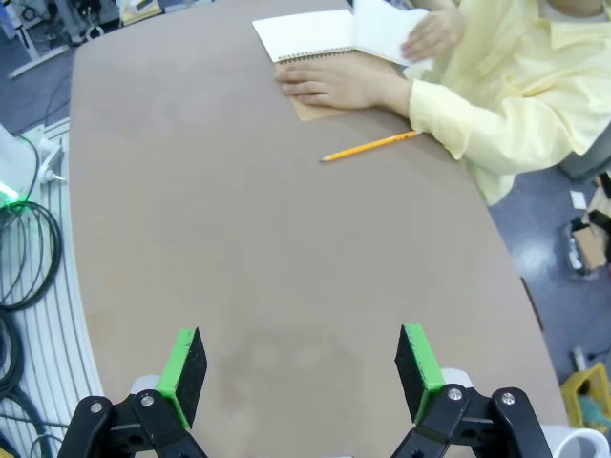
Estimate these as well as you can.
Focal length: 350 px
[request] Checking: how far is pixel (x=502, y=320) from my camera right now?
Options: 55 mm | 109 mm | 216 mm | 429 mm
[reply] 429 mm
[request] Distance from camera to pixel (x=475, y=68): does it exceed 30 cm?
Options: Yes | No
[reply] Yes
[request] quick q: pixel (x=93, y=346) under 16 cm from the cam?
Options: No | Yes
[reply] No
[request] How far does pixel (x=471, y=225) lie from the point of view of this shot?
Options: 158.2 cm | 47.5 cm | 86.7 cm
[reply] 47.5 cm
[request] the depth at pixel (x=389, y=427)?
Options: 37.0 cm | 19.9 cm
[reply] 37.0 cm
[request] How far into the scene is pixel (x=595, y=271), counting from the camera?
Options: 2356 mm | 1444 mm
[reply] 1444 mm
